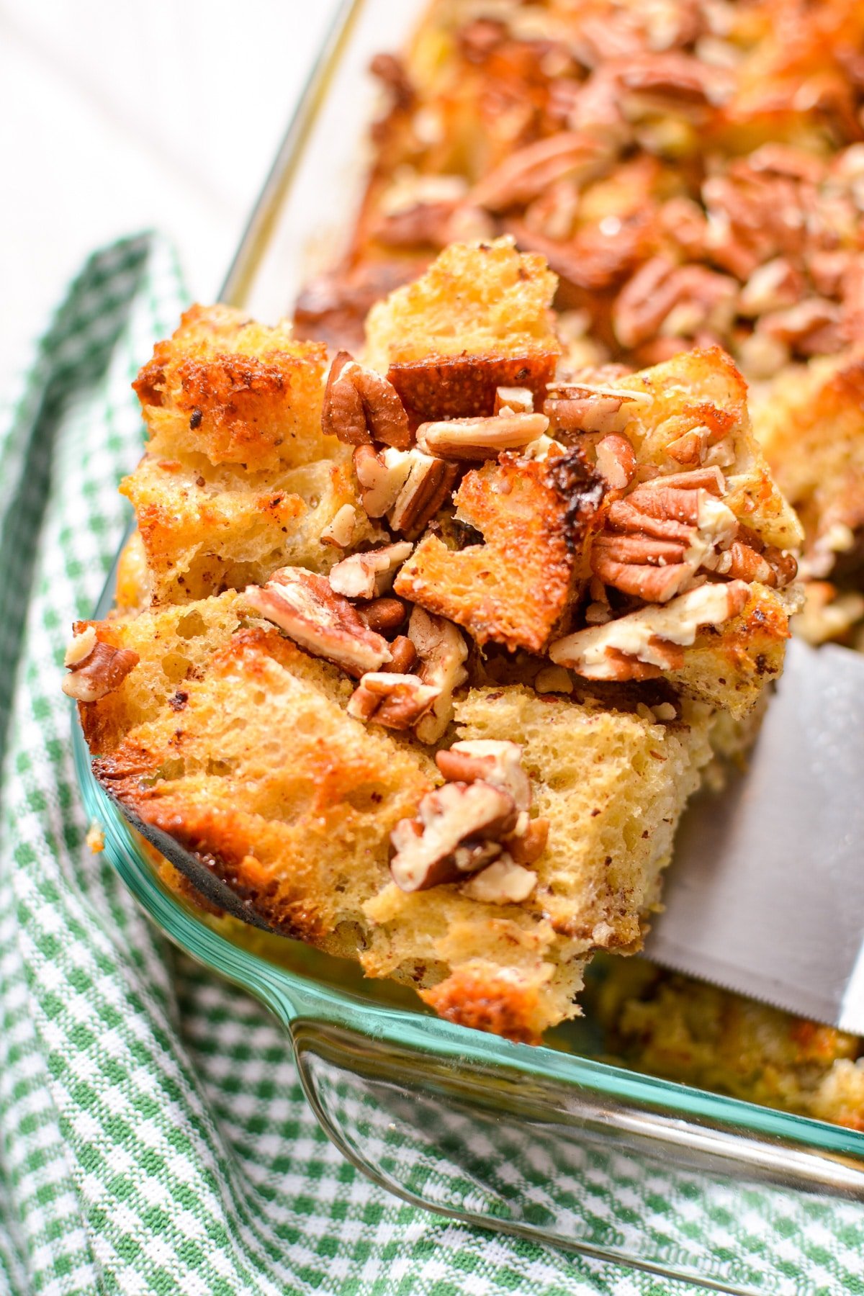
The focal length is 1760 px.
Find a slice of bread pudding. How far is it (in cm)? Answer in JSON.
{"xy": [435, 634], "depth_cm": 23.2}
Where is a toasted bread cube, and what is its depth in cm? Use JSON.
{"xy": [270, 784], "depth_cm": 22.5}
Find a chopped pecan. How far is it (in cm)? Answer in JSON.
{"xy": [648, 635], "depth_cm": 22.6}
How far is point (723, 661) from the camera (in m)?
0.234
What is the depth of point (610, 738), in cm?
23.0
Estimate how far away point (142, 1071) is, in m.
0.273
